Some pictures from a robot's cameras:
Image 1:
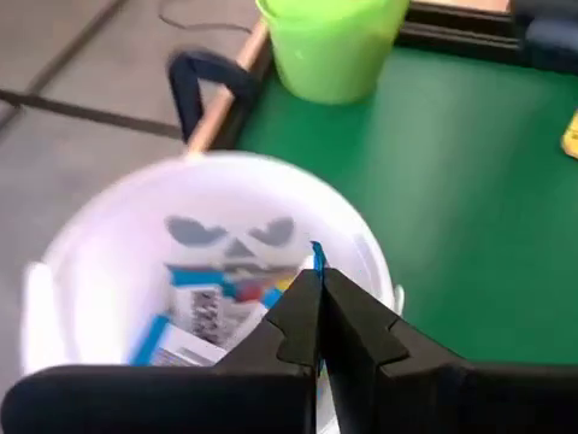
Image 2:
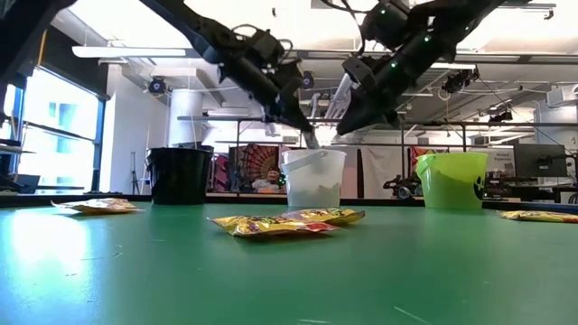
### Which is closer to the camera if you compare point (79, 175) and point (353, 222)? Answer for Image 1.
point (353, 222)

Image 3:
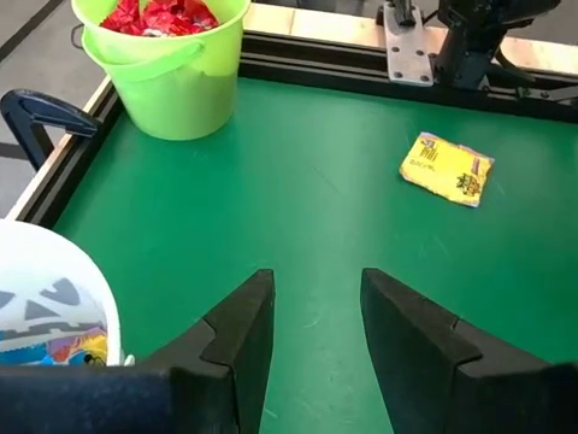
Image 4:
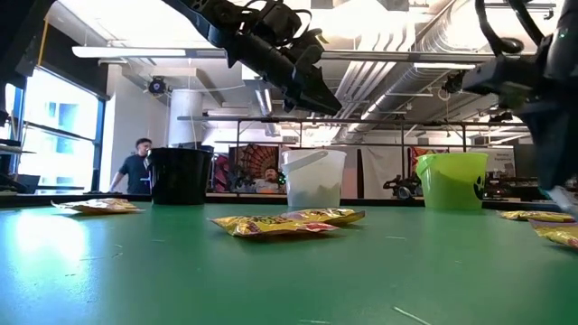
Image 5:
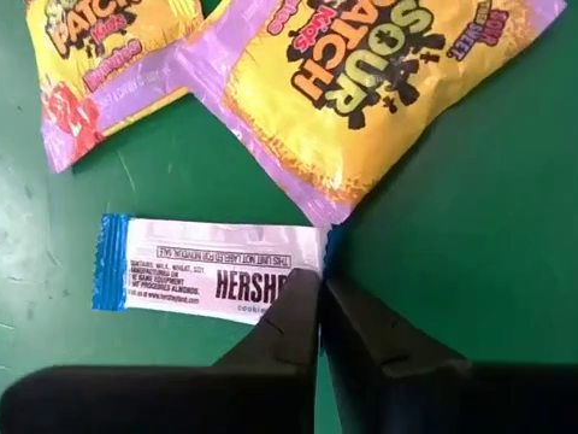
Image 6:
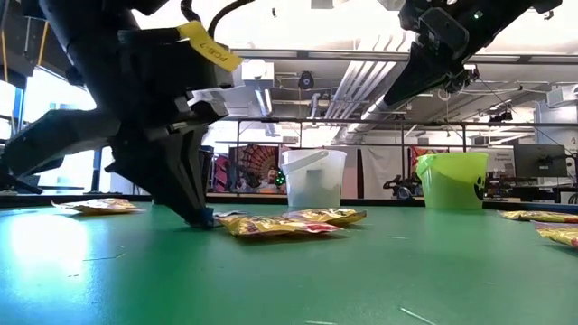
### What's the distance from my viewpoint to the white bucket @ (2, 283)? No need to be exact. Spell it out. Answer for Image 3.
twenty-one centimetres

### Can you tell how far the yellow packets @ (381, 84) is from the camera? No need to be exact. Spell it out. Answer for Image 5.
ten centimetres

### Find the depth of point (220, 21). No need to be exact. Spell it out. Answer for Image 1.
one hundred ninety-nine centimetres

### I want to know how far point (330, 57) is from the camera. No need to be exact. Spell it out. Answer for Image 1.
thirty-four centimetres

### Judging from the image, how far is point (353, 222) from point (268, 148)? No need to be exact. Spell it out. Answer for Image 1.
twenty centimetres

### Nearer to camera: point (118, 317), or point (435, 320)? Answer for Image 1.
point (118, 317)

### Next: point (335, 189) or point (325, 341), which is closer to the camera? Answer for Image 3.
point (325, 341)

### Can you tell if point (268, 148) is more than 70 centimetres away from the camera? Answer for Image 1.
nope

